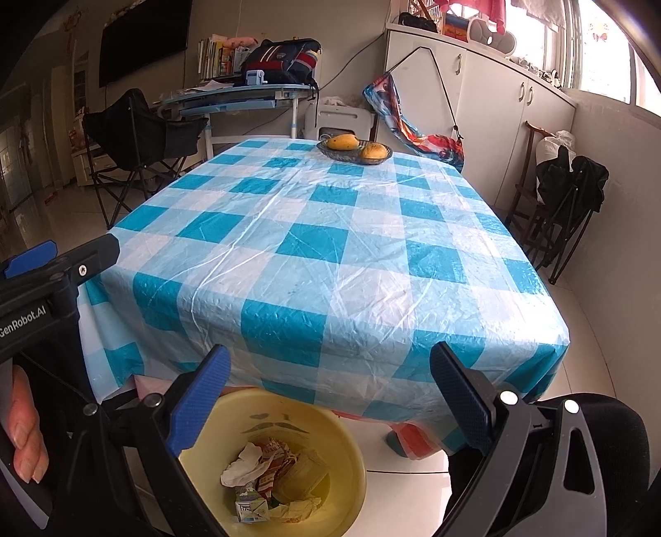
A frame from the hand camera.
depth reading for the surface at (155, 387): 0.27 m
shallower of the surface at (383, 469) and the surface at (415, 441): The surface at (415, 441)
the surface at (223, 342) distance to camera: 0.18 m
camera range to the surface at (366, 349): 0.15 m
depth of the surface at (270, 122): 1.35 m
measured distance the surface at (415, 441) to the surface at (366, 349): 0.26 m
